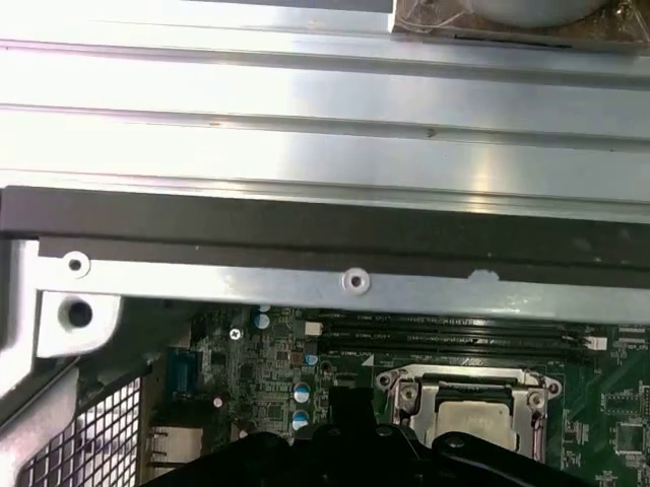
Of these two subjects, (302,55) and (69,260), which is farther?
(302,55)

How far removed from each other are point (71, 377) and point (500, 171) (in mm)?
247

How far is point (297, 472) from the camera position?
0.095 meters

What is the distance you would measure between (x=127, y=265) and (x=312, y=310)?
0.141 metres

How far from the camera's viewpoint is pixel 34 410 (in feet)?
0.281

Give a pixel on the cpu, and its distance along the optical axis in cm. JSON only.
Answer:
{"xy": [471, 416], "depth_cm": 21.1}

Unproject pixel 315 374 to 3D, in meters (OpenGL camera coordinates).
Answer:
(-0.004, -0.069, -0.218)

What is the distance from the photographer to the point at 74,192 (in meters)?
0.071

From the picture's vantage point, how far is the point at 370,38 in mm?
249

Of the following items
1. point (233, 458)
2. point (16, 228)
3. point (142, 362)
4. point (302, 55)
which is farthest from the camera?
point (302, 55)

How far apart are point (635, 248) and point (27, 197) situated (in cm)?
10.9

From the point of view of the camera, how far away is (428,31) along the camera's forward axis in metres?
0.243

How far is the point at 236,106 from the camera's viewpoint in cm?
24.6

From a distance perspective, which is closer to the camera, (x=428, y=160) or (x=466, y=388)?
(x=466, y=388)

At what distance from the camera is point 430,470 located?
0.310ft

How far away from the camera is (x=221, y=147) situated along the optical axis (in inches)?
9.75

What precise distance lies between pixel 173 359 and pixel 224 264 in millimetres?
159

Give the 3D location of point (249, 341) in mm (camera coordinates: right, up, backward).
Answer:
(-40, -51, -218)
